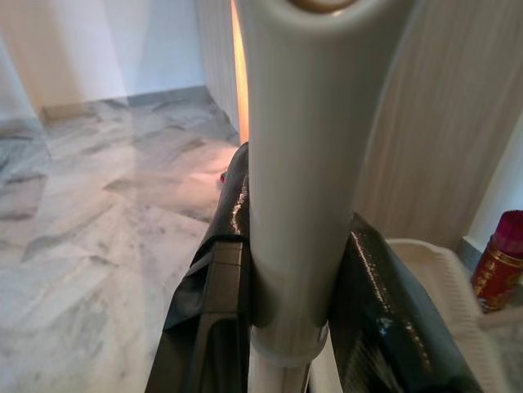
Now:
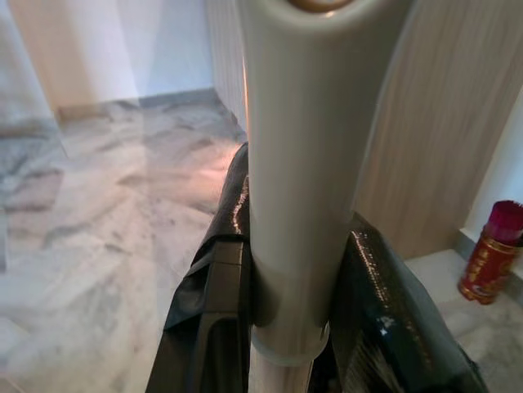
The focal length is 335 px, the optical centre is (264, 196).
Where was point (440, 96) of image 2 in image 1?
[447, 100]
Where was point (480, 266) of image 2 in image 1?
[486, 279]
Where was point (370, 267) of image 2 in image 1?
on the gripper
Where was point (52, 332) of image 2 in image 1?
[31, 357]
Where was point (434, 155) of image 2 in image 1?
[439, 163]
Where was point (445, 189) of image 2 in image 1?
[450, 197]
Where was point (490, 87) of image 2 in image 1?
[499, 90]
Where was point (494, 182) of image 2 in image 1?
[501, 190]
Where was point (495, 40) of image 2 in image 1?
[506, 40]
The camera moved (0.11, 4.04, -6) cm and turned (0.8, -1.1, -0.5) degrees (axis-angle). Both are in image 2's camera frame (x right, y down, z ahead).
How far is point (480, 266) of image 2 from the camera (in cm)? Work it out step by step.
Same point in image 1: (486, 279)
Lens distortion: small
With the camera's turn undone = (486, 279) rotated by (-0.8, 1.1, 0.5) degrees = (495, 287)
Shift in y = 287 - 266 = 21 px
Pixels from centre = 287 - 196 = 91 px
Depth = (focal length * move down - pixels from centre * move ahead) / shift = (335 * 4.04 - 91 * (-6)) / 21 = (1353.4 - (-546)) / 21 = 1899.4 / 21 = 90.4 cm
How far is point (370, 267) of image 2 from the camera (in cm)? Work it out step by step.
Same point in image 1: it moves with the camera, so can't triangulate
Depth by eye ~ 6.4 cm
